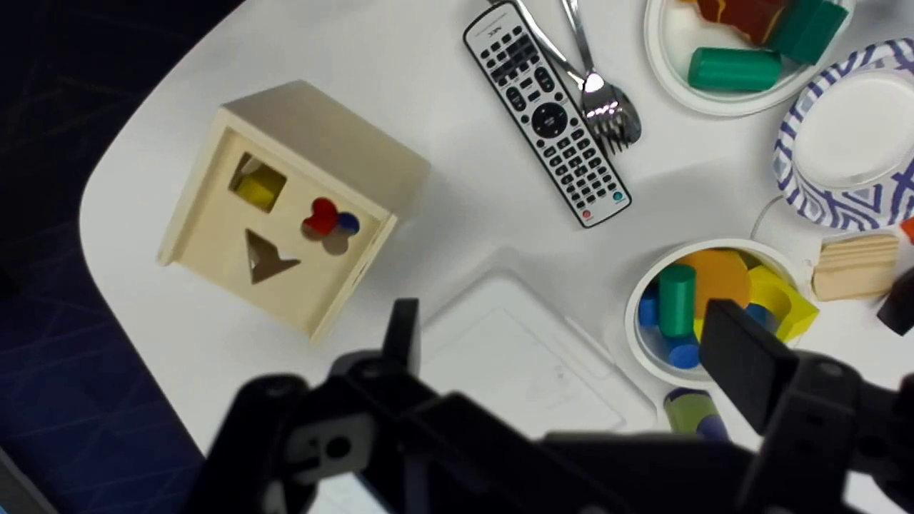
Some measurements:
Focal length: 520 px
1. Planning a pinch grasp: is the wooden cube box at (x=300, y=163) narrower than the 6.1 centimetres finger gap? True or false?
False.
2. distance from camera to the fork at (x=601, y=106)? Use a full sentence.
The fork at (x=601, y=106) sits 43.7 centimetres from the camera.
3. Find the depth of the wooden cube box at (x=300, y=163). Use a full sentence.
In this image, the depth of the wooden cube box at (x=300, y=163) is roughly 35.3 centimetres.
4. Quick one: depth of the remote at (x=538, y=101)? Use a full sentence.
The remote at (x=538, y=101) sits 43.3 centimetres from the camera.
